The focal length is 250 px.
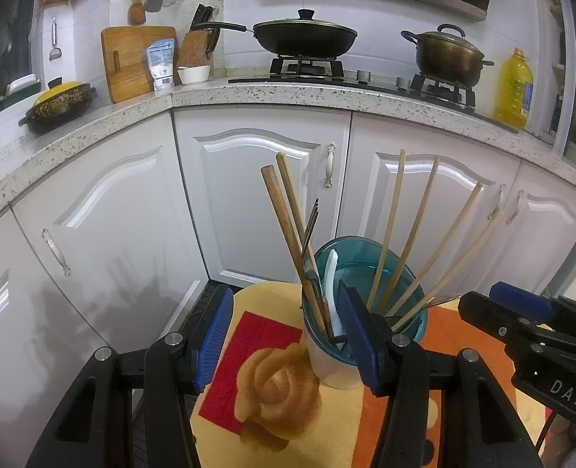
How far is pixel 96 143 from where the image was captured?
0.353 metres

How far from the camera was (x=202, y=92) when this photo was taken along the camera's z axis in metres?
0.484

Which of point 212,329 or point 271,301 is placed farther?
point 271,301

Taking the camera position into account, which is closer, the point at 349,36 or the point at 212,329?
the point at 212,329

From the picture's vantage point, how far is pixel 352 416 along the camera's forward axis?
0.728 ft

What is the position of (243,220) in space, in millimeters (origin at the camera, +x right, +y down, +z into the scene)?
(-132, -41, 727)

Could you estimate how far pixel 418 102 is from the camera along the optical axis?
1.304ft

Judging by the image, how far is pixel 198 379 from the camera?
66 mm

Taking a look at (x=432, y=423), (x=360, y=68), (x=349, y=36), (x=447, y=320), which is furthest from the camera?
(x=360, y=68)

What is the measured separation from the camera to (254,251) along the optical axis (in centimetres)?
79.5

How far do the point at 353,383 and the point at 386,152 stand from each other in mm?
458

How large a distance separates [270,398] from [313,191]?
475 millimetres

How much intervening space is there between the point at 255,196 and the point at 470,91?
2.573 ft

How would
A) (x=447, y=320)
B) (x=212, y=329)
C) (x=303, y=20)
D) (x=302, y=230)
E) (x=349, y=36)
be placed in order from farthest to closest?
(x=349, y=36)
(x=303, y=20)
(x=447, y=320)
(x=302, y=230)
(x=212, y=329)

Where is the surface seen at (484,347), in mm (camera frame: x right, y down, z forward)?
(304, 175, 266)

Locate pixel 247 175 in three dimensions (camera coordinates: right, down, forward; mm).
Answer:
(-103, -151, 625)

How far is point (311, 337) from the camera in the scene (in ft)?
0.634

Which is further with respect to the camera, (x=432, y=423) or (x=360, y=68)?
(x=360, y=68)

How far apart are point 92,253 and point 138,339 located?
301mm

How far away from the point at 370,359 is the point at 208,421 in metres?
0.250

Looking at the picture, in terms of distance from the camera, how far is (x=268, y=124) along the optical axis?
526mm

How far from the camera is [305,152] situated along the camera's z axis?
1.798 ft

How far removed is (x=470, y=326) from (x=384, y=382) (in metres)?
0.367
